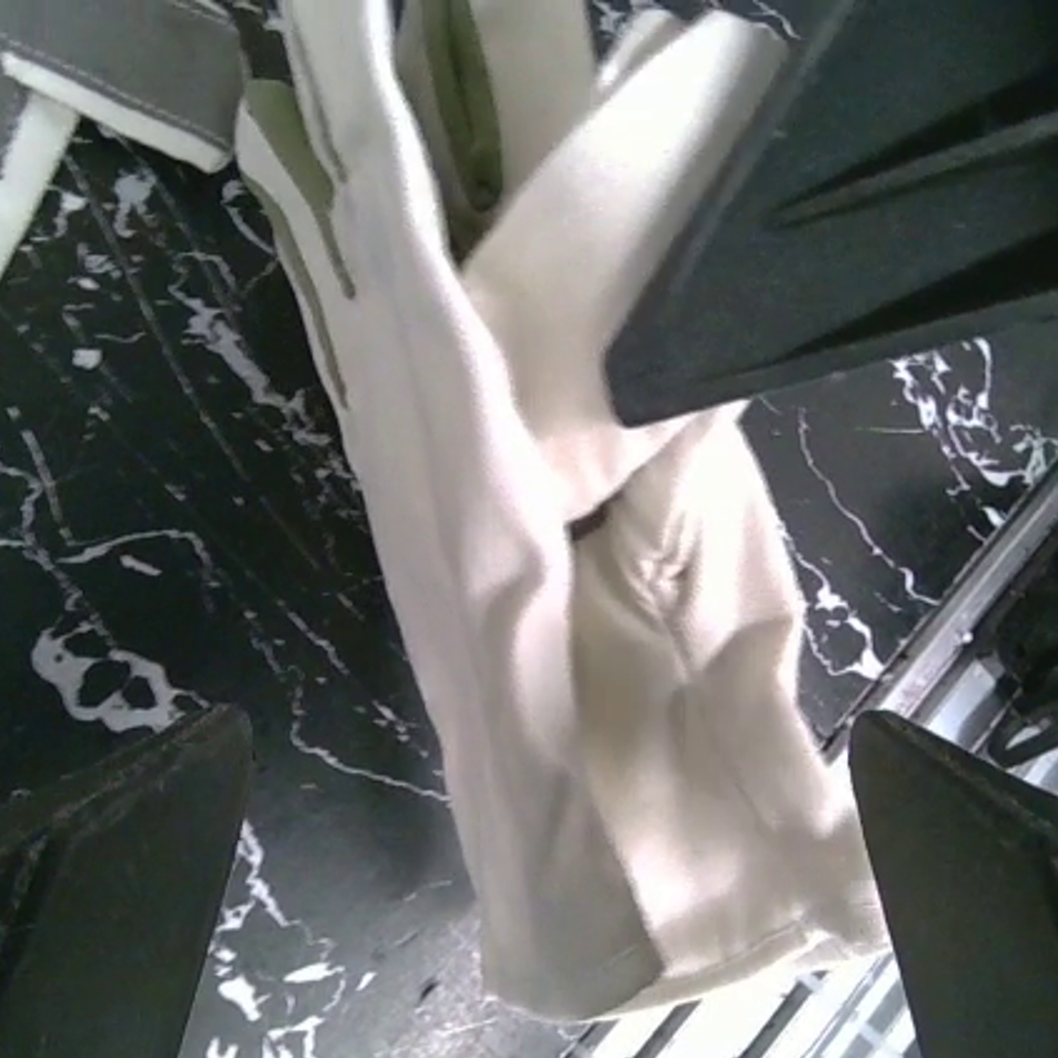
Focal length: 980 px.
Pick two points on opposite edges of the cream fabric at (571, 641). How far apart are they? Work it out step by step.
Real size ≈ 18.9 cm
Edge pixels: (504, 73), (616, 1012)
Size in pixels = √((616 - 504)² + (1012 - 73)²) = 946 px
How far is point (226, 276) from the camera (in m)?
0.31
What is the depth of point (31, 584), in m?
0.28
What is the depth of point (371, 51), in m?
0.17
